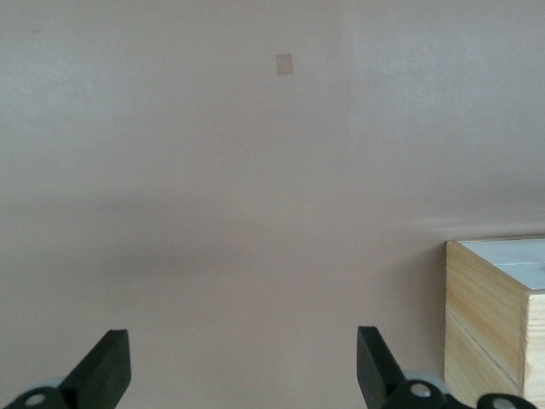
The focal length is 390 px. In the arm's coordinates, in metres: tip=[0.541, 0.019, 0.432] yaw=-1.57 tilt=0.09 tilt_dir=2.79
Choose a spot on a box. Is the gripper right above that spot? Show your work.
Box: at (515, 314)
Where the gripper would land: (271, 181)
Error right in the image ≈ 0.279 m
Error up in the image ≈ -0.129 m
Image right, in the arm's axes = (cos(yaw), sin(yaw)) = (cos(-1.57), sin(-1.57)) = (0.001, -1.000)
Image up, in the arm's axes = (-sin(yaw), cos(yaw)) = (1.000, 0.001)
Move = error right · image right + error up · image up = 0.279 · (0.001, -1.000) + (-0.129) · (1.000, 0.001) = (-0.129, -0.279) m
Goal = tip + move = (0.541, 0.019) + (-0.129, -0.279) = (0.412, -0.260) m
Distance to move = √((-0.129)² + (-0.279)²) = 0.307 m
Lined up (within 0.02 m)? 0.307 ≥ 0.02, so no
